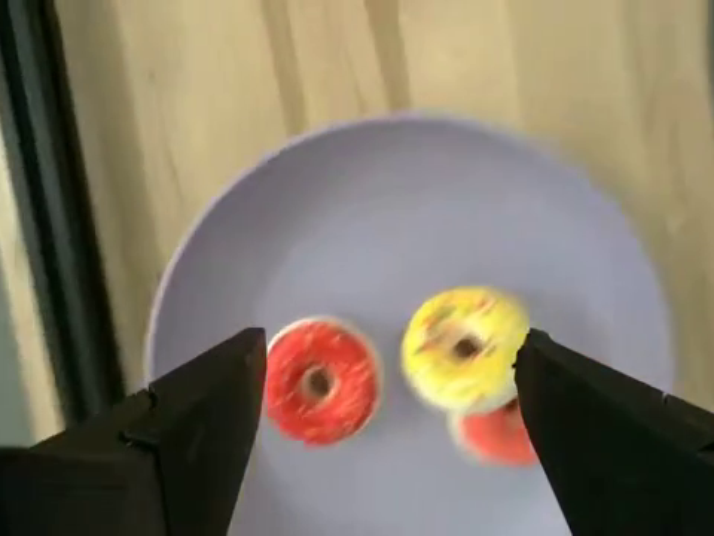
Which one is more in the foreground, the spot at pixel (x=476, y=502) or the yellow donut at (x=464, y=346)?
The yellow donut at (x=464, y=346).
I want to know how far the red donut at (x=496, y=434) is from the spot at pixel (x=268, y=37). A rough figure will do.
About 18cm.
What's the depth of the spot at pixel (x=262, y=210) in this frame? A rough figure will do.
About 19cm.
What's the length of the vector from the spot at pixel (x=499, y=387) to the yellow donut at (x=464, y=346)? A rough figure will do.
About 2cm.
does the spot at pixel (x=441, y=334) exceed 10cm in distance from the camera
True or false?
True.
Which is more close to camera, the spot at pixel (x=499, y=387) or the spot at pixel (x=268, y=37)?
The spot at pixel (x=499, y=387).
Give the depth of the red donut at (x=496, y=434) relative to the camera. A rough figure will do.
About 18cm.
